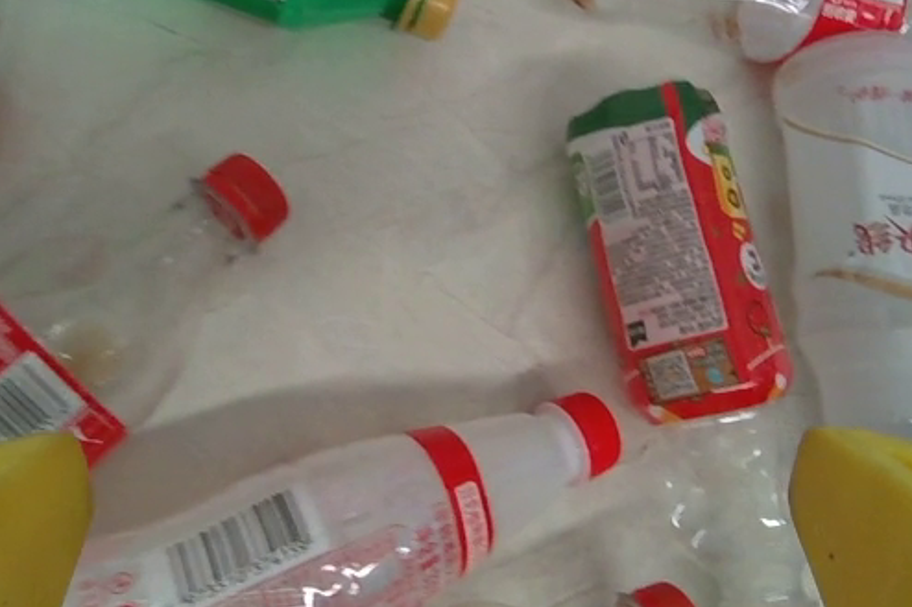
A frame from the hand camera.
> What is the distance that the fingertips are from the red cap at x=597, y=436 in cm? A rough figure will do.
18 cm from the fingertips.
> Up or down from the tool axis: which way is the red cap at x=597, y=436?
Move the gripper down.
